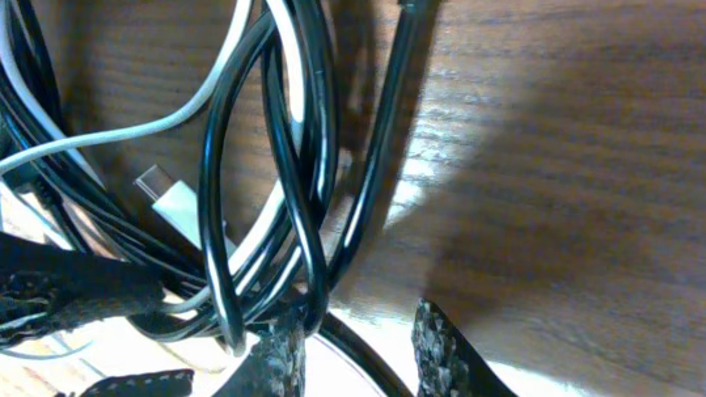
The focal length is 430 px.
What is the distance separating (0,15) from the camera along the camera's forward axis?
0.12m

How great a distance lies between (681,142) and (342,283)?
2.86 inches

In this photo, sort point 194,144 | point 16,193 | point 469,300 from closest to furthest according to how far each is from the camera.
1. point 469,300
2. point 194,144
3. point 16,193

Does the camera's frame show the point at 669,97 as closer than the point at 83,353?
Yes

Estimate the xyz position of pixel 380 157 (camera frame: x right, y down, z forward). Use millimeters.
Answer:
(6, -8, 88)

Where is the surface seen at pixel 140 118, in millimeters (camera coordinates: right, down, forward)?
(-60, -23, 120)

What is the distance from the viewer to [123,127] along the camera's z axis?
0.406 ft

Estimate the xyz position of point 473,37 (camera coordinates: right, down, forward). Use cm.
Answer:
(2.2, -3.0, 7.8)

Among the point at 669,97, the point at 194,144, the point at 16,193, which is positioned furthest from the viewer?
the point at 16,193

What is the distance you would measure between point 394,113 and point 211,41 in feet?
0.17

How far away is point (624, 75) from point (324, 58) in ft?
0.17

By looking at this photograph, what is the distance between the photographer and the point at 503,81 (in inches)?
3.05

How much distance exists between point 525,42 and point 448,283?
0.05 metres

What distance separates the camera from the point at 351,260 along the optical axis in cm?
9.5

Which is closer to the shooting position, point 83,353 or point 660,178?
point 660,178

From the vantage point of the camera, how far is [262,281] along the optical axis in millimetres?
104

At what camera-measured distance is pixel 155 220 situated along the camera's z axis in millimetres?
128

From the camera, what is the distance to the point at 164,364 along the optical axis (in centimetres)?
14.4

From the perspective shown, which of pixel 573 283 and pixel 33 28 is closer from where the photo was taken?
pixel 573 283

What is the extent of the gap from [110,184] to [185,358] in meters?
0.06

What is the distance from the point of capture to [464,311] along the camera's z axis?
92mm

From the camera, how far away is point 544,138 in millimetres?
77

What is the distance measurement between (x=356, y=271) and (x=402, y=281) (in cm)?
1.1
